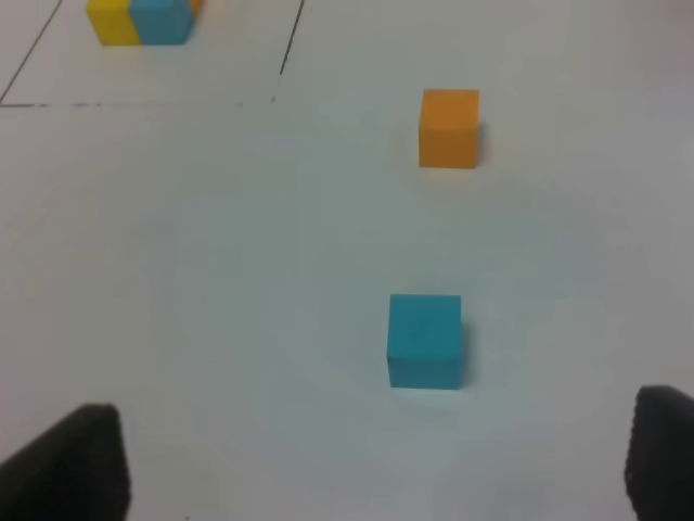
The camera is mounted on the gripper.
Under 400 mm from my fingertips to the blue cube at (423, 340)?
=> Yes
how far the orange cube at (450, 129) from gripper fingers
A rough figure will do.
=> 365 mm
